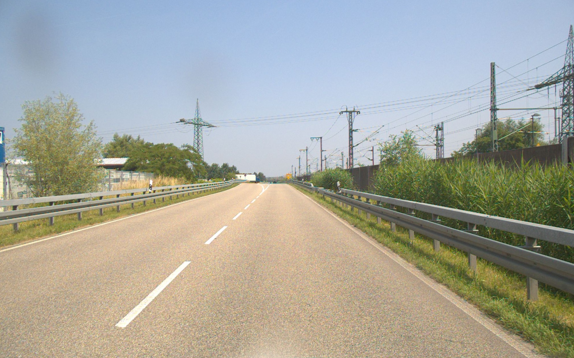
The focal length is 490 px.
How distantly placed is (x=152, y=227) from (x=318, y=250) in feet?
20.8

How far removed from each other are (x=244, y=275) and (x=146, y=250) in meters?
3.36

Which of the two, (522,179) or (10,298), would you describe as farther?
(522,179)

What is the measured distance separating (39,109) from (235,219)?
8.93 meters

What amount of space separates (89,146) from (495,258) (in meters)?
18.3

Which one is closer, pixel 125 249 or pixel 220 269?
pixel 220 269

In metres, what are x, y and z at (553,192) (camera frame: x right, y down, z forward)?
(4.79, 0.24, 8.79)

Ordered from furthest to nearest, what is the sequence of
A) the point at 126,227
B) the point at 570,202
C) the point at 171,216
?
1. the point at 171,216
2. the point at 126,227
3. the point at 570,202

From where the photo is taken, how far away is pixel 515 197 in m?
10.1

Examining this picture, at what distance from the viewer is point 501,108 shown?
55030 mm

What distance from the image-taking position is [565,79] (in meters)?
77.9

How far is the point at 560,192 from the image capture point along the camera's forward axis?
8.50 meters

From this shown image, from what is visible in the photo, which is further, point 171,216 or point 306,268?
point 171,216

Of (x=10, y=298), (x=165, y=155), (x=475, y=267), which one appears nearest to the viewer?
(x=10, y=298)

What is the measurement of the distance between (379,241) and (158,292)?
6567mm

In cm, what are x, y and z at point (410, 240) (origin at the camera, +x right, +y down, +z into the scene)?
(280, 134, 1115)

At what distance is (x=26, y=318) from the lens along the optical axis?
526 centimetres

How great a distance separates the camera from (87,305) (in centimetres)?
591

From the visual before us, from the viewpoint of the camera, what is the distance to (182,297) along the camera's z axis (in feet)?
20.6

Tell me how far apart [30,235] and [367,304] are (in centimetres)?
937

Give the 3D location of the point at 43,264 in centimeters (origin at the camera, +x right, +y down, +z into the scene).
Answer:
(-418, 140, 845)

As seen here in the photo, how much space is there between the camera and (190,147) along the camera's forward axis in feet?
153

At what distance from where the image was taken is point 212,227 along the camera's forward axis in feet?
48.4
